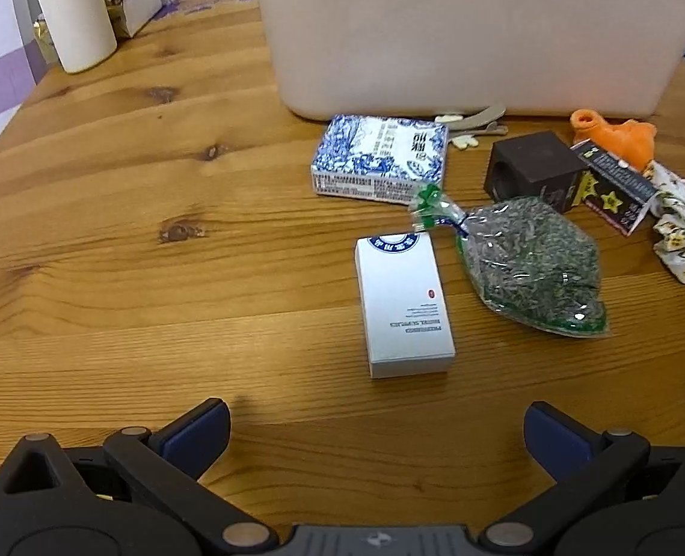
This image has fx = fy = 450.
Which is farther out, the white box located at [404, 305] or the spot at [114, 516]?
The white box located at [404, 305].
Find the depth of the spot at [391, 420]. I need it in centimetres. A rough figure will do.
16 centimetres.
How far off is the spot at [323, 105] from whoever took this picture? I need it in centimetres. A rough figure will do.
25 centimetres.
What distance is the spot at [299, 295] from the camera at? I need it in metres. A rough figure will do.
0.20 metres.
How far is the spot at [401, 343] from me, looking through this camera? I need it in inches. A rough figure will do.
6 inches.
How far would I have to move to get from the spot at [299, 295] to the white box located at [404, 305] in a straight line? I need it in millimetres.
49 millimetres.
